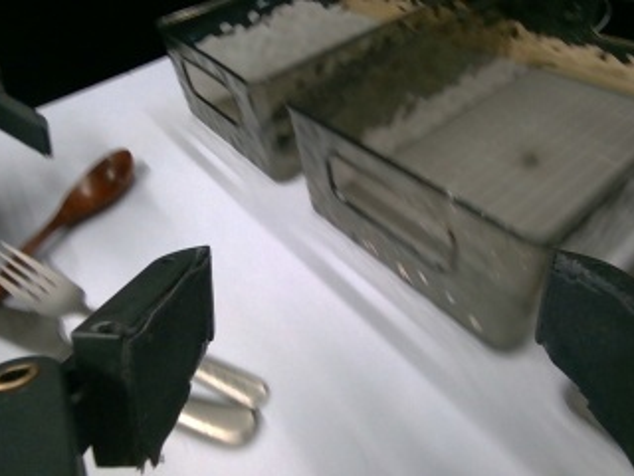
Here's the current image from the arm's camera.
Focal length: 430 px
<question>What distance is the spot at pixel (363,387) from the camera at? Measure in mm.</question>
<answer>190 millimeters, roughly.</answer>
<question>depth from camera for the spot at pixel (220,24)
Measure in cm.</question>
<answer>It's about 37 centimeters away.</answer>
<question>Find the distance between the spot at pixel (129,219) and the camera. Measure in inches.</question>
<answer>Approximately 12 inches.</answer>
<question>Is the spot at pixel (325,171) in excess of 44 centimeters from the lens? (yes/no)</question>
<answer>No.</answer>
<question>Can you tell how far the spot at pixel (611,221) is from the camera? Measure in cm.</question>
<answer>I'd estimate 17 centimeters.</answer>
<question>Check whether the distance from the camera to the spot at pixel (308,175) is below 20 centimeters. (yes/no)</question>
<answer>No.</answer>
